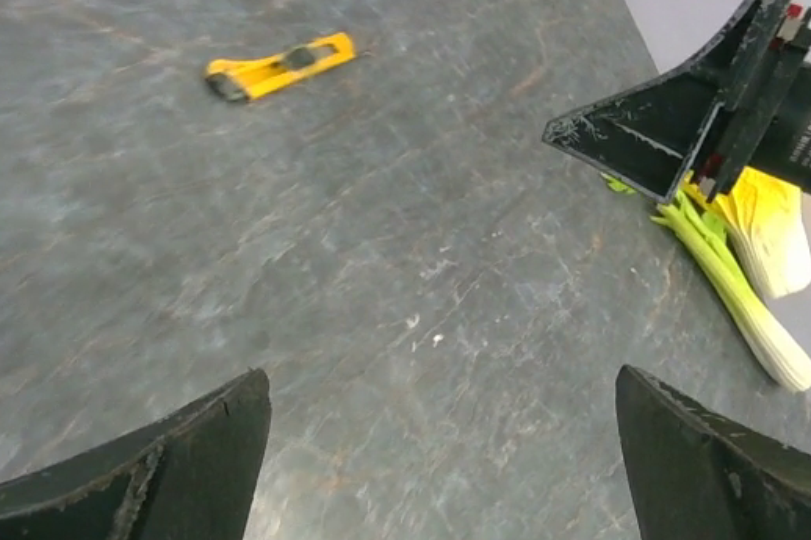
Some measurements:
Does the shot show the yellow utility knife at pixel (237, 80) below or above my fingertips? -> above
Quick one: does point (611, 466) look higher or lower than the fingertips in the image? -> lower
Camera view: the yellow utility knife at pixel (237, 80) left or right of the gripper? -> left
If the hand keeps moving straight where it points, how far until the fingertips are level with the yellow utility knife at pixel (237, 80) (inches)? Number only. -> 12.2
